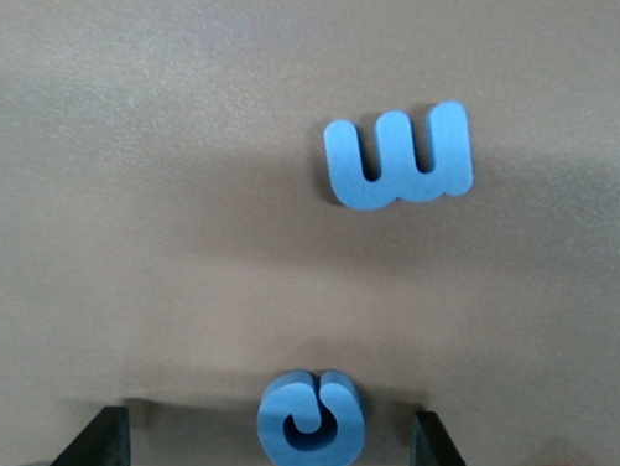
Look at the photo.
Measured from the camera, the surface at (271, 13) is 12.9 centimeters away.
The distance from the camera to the surface at (593, 448) is 14.5 centimeters.
The depth at the surface at (413, 250) is 13.7 centimeters.
The surface at (40, 154) is at a depth of 13.5 centimeters.
In camera coordinates, the surface at (269, 180) has a depth of 13.5 centimeters.
From the lens, the surface at (542, 52) is about 12.9 centimeters away.
The distance from the camera to the surface at (462, 234) is 13.6 centimeters.
